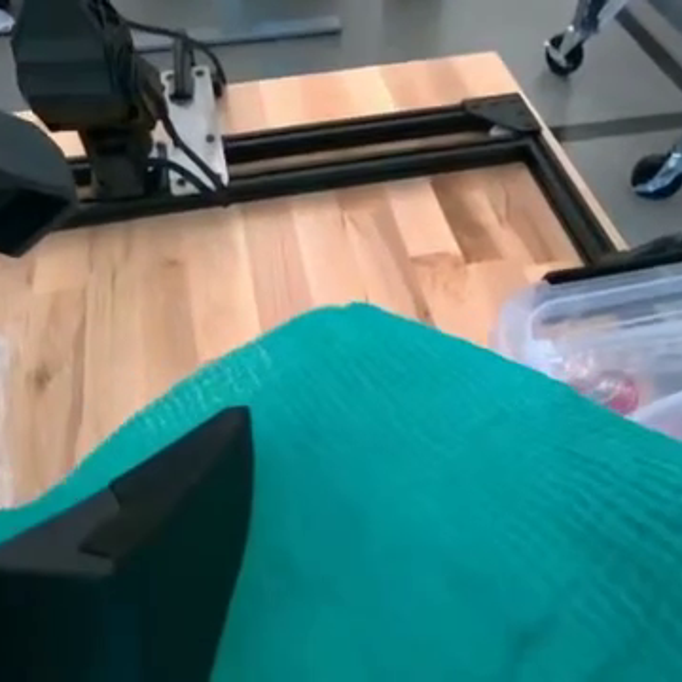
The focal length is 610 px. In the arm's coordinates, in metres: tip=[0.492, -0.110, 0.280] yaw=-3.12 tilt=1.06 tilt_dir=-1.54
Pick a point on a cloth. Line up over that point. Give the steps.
Cloth: pixel (499, 538)
Spot straight below the gripper: (406, 444)
Gap right in the image ≈ 0.014 m
Gap up in the image ≈ -0.018 m
Image right, in the arm's axes = (cos(yaw), sin(yaw)) = (cos(-3.12), sin(-3.12)) = (-1.000, -0.022)
Image up, in the arm's axes = (-sin(yaw), cos(yaw)) = (0.022, -1.000)
Move = gap right · image right + gap up · image up = 0.014 · (-1.000, -0.022) + (-0.018) · (0.022, -1.000) = (-0.014, 0.018) m
New position = tip + move = (0.492, -0.110) + (-0.014, 0.018) = (0.478, -0.092) m
Distance to move = √((-0.014)² + 0.018²) = 0.023 m
Already lined up (within 0.02 m)? 0.023 ≥ 0.02, so no
